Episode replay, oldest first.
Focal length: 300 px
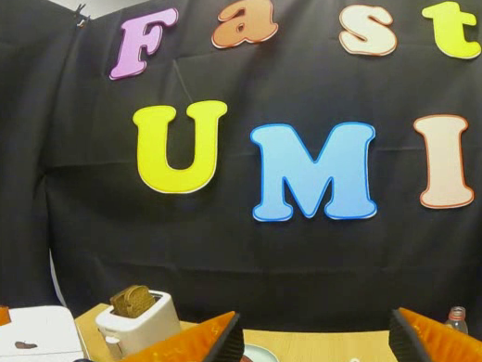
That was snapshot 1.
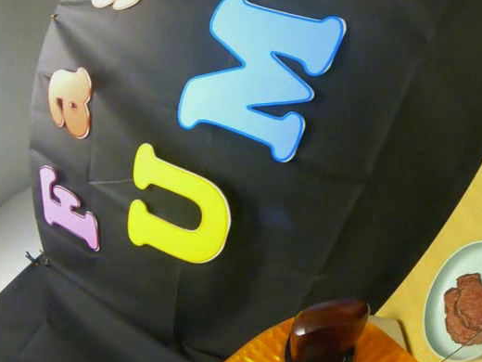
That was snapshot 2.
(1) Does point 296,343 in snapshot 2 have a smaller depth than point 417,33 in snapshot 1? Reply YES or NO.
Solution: YES
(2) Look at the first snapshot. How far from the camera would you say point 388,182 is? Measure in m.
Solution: 0.715
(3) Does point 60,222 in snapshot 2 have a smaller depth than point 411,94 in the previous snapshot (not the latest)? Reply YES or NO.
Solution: NO
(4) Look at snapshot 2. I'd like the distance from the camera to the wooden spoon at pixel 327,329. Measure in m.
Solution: 0.086
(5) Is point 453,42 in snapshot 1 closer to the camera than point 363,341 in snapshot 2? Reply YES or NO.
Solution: NO
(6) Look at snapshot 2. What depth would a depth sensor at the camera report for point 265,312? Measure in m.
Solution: 0.739
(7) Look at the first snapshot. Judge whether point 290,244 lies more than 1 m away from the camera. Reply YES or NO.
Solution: NO
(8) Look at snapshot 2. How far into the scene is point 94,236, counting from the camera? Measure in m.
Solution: 0.879
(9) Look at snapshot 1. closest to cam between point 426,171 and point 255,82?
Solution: point 426,171
